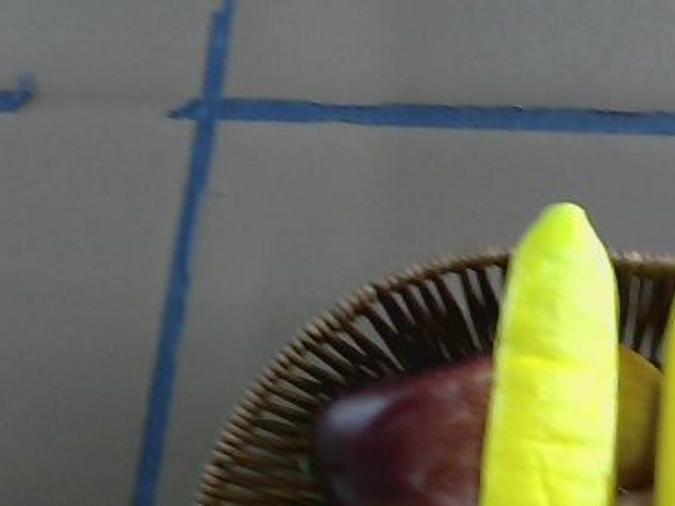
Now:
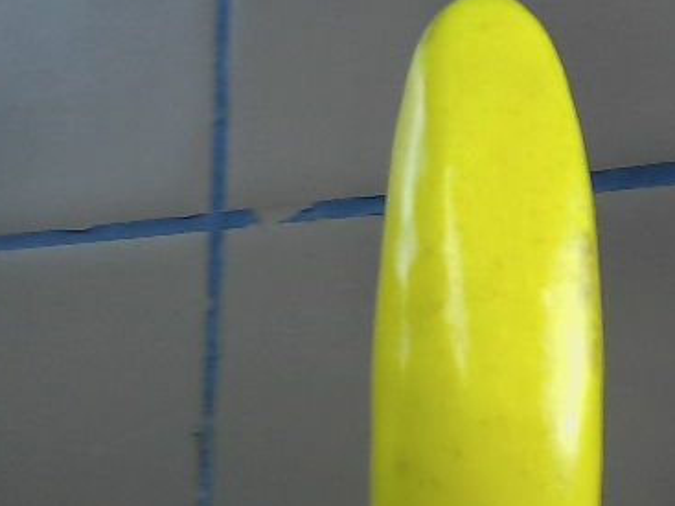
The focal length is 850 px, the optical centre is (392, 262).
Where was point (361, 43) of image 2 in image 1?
out of view
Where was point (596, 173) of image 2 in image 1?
out of view
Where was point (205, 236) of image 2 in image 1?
out of view
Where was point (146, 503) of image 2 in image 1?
out of view
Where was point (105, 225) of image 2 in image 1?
out of view
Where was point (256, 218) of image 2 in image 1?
out of view
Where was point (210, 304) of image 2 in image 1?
out of view
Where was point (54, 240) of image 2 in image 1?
out of view
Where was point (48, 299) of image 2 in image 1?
out of view
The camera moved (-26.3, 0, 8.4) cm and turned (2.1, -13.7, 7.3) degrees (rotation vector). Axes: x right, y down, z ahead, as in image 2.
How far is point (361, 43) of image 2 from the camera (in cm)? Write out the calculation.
Same point in image 1: out of view, so can't triangulate
Depth by eye ≈ 44.0 cm
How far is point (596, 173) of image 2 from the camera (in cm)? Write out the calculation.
Same point in image 1: out of view, so can't triangulate
Depth by eye ≈ 37.6 cm
